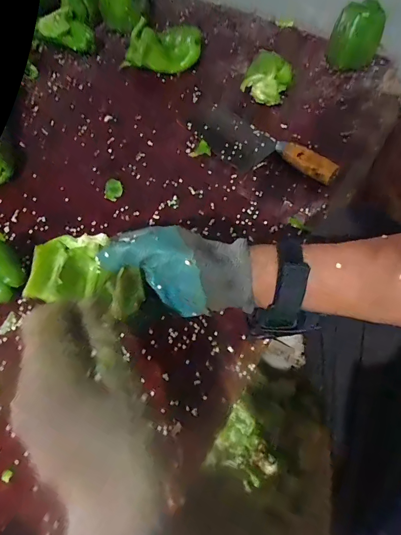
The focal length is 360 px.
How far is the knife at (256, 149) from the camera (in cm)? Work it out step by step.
Edge pixels: (195, 122), (329, 183)
Actual size across the line of sight: about 22.3 cm
Apparent size = sqrt((329 - 195)^2 + (183 - 122)^2) = 147 px
Depth = focal length * actual size / apparent size = 360 * 22.3 / 147 = 54.6 cm
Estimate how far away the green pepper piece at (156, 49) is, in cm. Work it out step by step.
Edge pixels: (129, 41), (200, 54)
Actual size across the line of sight: about 12.8 cm
Apparent size = sqrt((200 - 129)^2 + (54 - 41)^2) = 72 px
Depth = focal length * actual size / apparent size = 360 * 12.8 / 72 = 64.0 cm
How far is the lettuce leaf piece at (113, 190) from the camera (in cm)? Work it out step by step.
Edge pixels: (113, 178), (113, 201)
Actual size across the line of sight: about 3.4 cm
Apparent size = 201 - 178 = 23 px
Depth = focal length * actual size / apparent size = 360 * 3.4 / 23 = 53.2 cm
